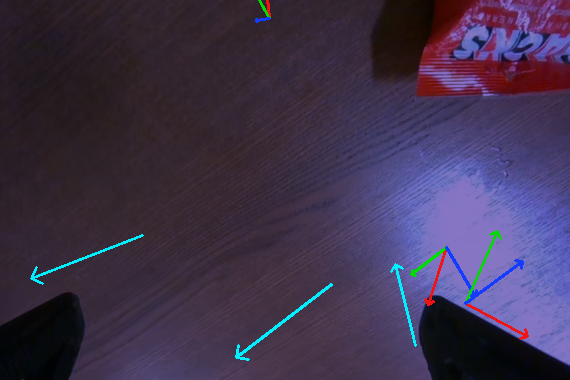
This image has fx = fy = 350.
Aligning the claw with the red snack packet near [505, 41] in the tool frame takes 144 millimeters right and 64 millimeters up.
